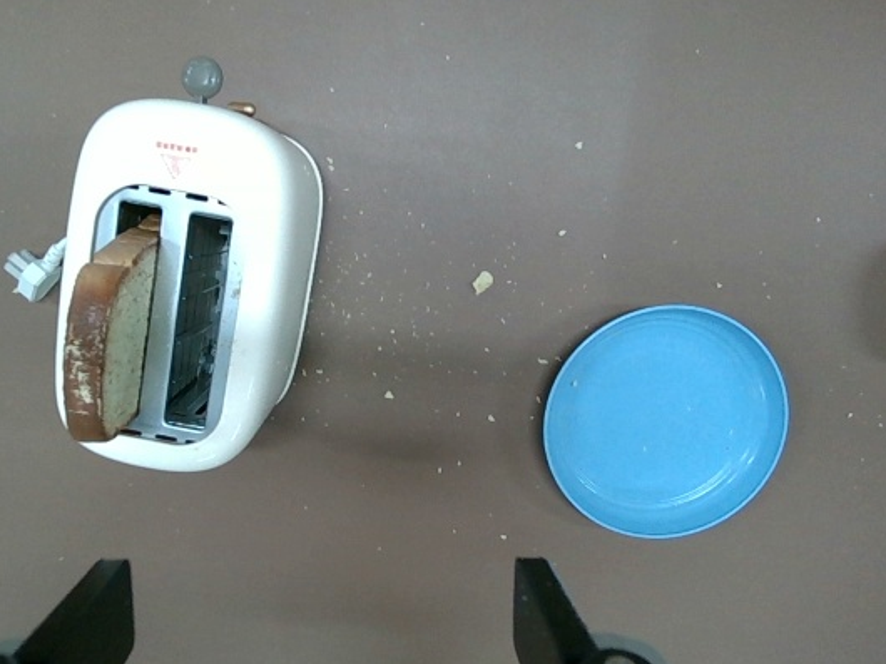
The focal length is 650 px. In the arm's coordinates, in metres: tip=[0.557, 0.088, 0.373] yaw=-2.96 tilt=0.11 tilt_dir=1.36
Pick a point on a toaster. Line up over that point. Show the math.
Toaster: pixel (196, 303)
Where the gripper would land: (374, 313)
Offset right in the image ≈ -0.114 m
Offset up in the image ≈ 0.027 m
Image right, in the arm's axes = (cos(yaw), sin(yaw)) = (cos(-2.96), sin(-2.96)) = (-0.984, -0.181)
Image up, in the arm's axes = (-sin(yaw), cos(yaw)) = (0.181, -0.984)
Move = offset right * image right + offset up * image up = -0.114 * (-0.984, -0.181) + 0.027 * (0.181, -0.984) = (0.117, -0.006) m
New position = tip + move = (0.557, 0.088) + (0.117, -0.006) = (0.674, 0.082) m
Length of the move = sqrt(0.117^2 + (-0.006)^2) = 0.117 m
Lined up before moving (within 0.02 m)? 0.117 >= 0.02, so no
